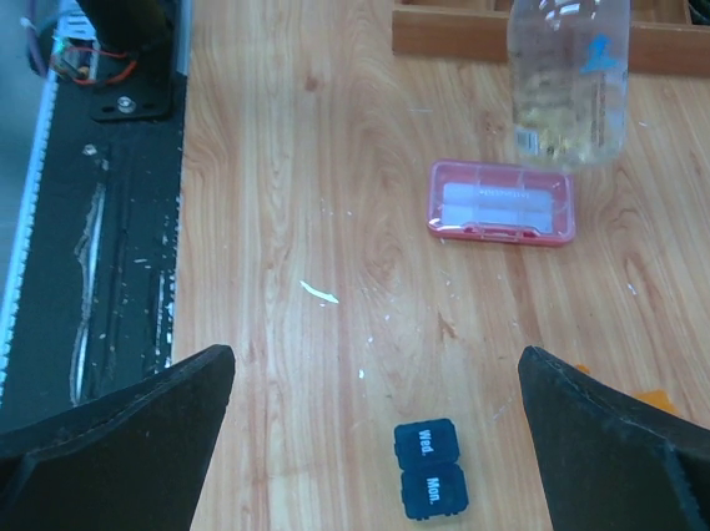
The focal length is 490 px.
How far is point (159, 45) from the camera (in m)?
0.45
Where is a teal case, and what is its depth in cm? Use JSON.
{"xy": [433, 469], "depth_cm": 30.4}
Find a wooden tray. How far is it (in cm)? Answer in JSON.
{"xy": [674, 52], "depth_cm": 43.2}
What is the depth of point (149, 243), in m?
0.39
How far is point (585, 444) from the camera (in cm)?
9.9
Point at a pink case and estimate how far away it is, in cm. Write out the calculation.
Pixel: (499, 206)
Endpoints: (430, 197), (573, 209)
Size in pixels = √((573 − 430)² + (209 − 197)²) = 144 px
Real size ≈ 11.3 cm
Depth = focal length × real size ÷ size in pixels = 490 × 11.3 ÷ 144 = 38.5 cm
